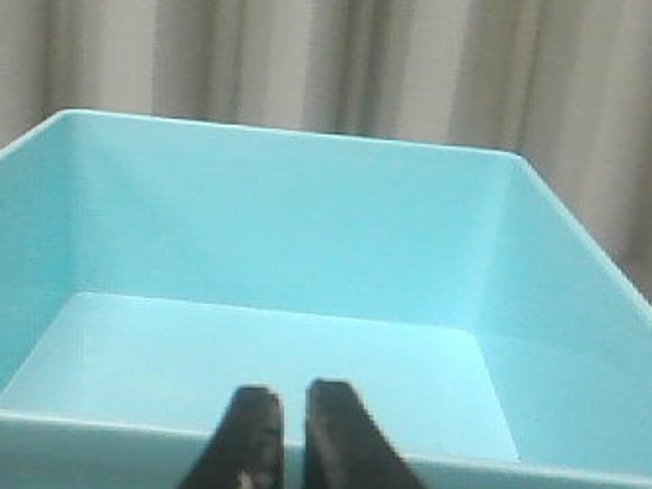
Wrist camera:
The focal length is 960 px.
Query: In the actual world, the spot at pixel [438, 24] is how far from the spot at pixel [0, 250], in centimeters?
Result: 36.5
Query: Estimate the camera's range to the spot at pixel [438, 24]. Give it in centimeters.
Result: 65.0
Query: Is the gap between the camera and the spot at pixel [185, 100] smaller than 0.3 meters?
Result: No.
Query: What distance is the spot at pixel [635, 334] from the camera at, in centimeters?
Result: 29.3
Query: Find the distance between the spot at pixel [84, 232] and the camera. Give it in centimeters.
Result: 50.2
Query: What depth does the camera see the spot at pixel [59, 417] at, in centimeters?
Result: 19.9
